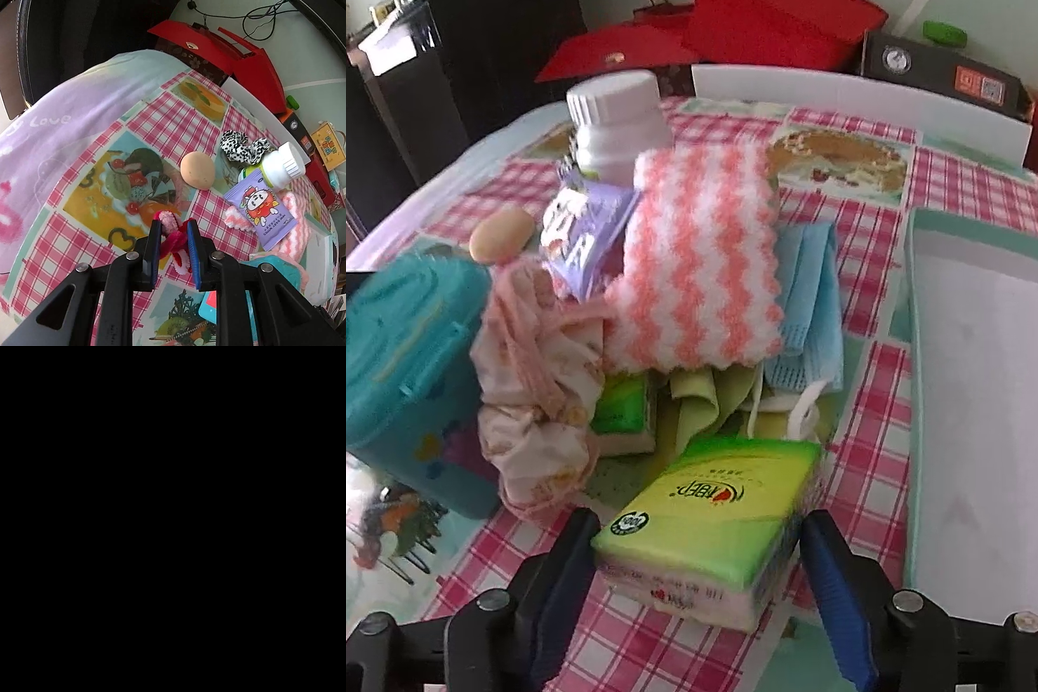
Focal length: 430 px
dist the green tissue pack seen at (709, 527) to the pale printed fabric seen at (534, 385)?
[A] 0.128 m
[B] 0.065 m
B
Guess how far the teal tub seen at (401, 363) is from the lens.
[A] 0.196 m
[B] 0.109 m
B
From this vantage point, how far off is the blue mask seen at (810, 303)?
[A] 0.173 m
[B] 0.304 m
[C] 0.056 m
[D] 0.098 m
A
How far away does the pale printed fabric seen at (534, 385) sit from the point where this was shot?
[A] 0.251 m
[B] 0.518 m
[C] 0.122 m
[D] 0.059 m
C
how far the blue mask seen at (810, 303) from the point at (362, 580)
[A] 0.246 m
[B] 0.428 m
A
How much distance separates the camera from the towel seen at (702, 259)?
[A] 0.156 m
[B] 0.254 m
A
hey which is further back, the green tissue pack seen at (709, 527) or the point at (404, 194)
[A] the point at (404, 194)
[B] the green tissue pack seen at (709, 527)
A
